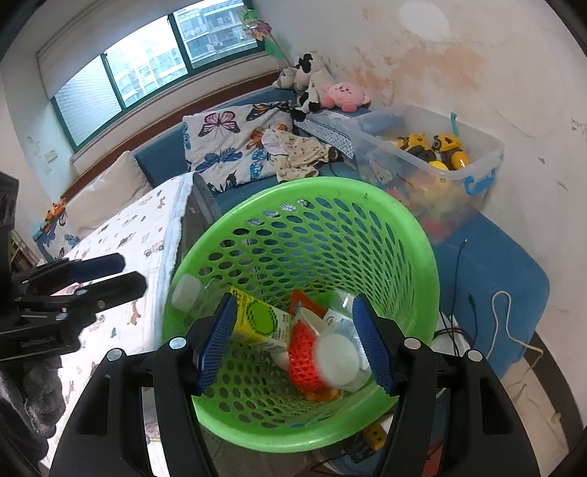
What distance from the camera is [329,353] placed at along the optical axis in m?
0.263

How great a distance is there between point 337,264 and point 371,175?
0.448 metres

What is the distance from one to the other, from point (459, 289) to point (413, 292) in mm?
417

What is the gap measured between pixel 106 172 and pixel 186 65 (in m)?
1.201

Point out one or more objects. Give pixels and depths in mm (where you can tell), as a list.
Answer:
- green mesh basket [423,266]
- clear toy bin [479,161]
- butterfly quilt [225,146]: 1053 mm
- white cap [186,292]: 227 mm
- yellow-green carton [254,323]: 254 mm

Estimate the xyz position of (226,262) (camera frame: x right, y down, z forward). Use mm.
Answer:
(-88, 31, 295)

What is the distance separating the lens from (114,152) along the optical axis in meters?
1.174

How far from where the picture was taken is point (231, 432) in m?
0.117

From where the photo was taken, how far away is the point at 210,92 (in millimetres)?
1505

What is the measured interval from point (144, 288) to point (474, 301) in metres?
0.587

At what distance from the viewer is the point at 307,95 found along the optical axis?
101.0 cm

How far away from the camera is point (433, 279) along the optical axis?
0.134m

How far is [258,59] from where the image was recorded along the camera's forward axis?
1.485m

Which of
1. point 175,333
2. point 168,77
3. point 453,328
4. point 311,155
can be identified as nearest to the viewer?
point 175,333

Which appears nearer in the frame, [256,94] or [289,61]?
[256,94]

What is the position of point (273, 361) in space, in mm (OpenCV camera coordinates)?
(-31, 186, 312)

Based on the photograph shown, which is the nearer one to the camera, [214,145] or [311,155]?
[311,155]

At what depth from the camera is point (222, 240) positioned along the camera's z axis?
284 millimetres
